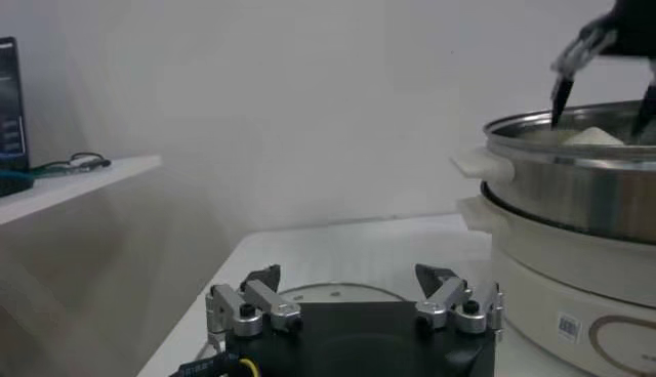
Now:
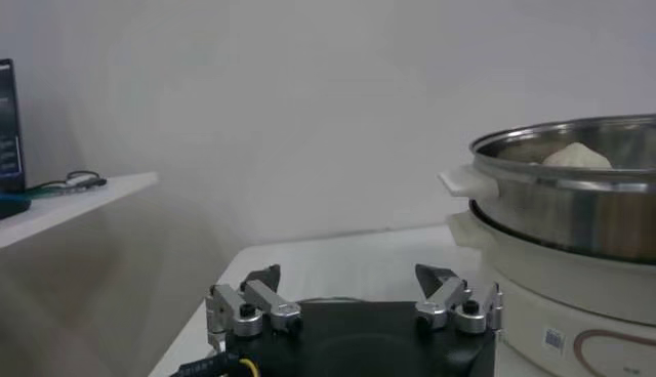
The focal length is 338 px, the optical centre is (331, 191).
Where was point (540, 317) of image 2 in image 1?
[553, 302]
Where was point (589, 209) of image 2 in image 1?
[610, 190]
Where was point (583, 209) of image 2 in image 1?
[603, 190]
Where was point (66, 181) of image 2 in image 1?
[69, 162]
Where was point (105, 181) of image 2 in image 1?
[109, 162]
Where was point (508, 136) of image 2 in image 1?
[524, 121]
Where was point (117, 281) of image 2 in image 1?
[120, 265]
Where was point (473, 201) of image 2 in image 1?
[485, 184]
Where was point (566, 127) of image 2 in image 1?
[582, 112]
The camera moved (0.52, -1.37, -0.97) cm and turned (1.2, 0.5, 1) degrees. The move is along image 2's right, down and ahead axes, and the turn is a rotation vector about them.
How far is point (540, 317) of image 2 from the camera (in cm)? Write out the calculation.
Match in image 1: (553, 302)
Lens distortion: small
With the camera's turn undone = (553, 302) rotated by (-1.2, -0.5, -1) degrees = (552, 305)
Shift in x = 552 − 540 = 12 px
Pixels from centre = 552 − 331 = 221 px
Depth = (focal length × move right − pixels from centre × move ahead) / shift = (338 × 0.52 − 221 × (-0.97)) / 12 = (175.76 − (-214.37)) / 12 = 390.13 / 12 = 32.5 cm
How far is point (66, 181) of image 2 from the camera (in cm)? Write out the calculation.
Match in image 1: (69, 162)
Lens distortion: small
With the camera's turn undone = (69, 162) rotated by (-1.2, -0.5, -1) degrees = (64, 174)
Shift in y = 174 − 181 = -7 px, too small to triangulate
Estimated depth ≈ 58.9 cm
